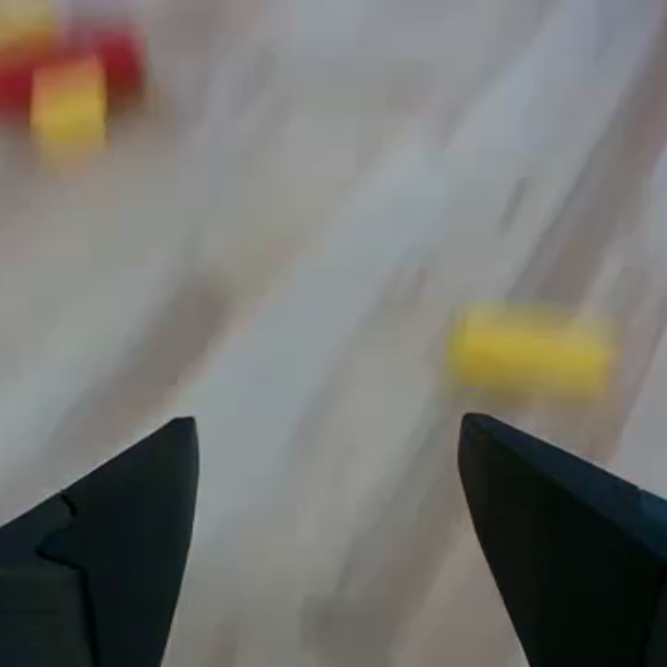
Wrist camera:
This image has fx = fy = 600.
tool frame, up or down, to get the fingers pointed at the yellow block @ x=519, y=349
down
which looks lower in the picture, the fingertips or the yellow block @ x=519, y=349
the fingertips
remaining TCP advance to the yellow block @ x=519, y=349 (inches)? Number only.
6.3
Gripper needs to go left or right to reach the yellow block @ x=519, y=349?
right
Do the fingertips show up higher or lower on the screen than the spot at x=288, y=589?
higher
